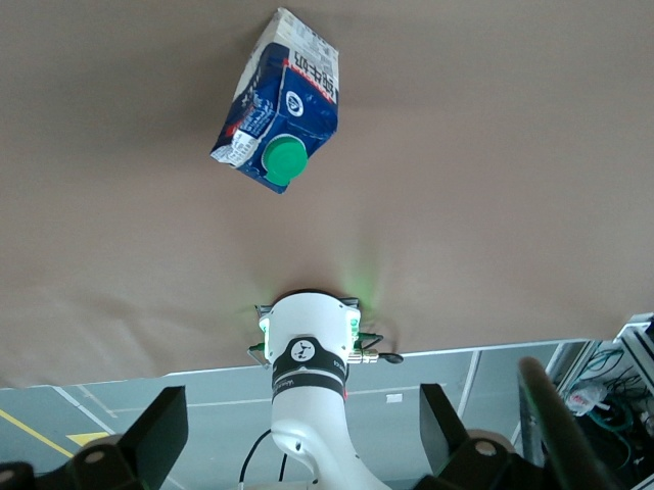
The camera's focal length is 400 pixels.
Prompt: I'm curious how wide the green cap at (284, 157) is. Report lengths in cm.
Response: about 3.6 cm

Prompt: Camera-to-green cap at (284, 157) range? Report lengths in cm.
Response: about 28.6 cm

